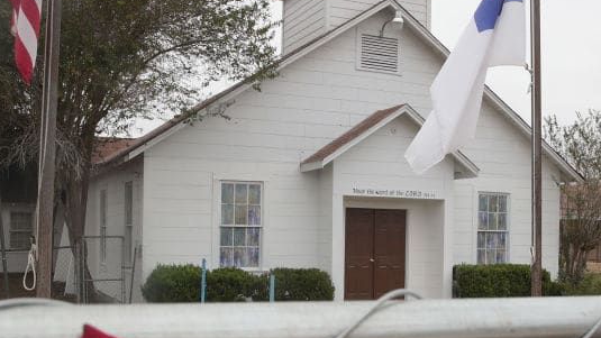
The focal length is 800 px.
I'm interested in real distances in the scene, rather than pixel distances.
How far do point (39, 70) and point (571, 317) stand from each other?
15900 mm

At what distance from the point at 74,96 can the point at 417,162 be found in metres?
9.41

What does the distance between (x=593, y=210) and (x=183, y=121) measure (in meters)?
10.7

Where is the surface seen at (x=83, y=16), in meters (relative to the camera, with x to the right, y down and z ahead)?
(-4.13, -2.91, 15.61)

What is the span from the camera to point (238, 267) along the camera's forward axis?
17047mm

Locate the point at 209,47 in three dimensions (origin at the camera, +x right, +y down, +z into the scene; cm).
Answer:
(-186, -249, 1669)

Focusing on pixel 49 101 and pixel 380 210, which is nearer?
pixel 49 101

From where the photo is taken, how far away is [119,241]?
19.8 metres

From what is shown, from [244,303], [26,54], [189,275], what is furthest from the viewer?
[189,275]

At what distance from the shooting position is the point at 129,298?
17728 mm

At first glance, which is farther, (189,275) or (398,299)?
(189,275)

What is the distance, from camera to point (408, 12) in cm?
1873

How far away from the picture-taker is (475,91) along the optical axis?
8.38m

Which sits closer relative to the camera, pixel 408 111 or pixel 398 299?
pixel 398 299

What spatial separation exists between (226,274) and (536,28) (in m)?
8.81

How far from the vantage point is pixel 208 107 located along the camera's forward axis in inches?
661

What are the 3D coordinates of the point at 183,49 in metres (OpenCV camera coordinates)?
(-2.39, -2.44, 16.71)

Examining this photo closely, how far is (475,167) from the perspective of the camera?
17947 mm

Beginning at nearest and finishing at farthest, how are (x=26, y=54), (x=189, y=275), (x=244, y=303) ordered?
(x=244, y=303)
(x=26, y=54)
(x=189, y=275)

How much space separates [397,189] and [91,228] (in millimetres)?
10531

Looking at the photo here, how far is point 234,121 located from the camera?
17324 millimetres

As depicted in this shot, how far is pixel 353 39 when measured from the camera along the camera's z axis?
18778 mm

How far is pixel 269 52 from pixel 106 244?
7.58m
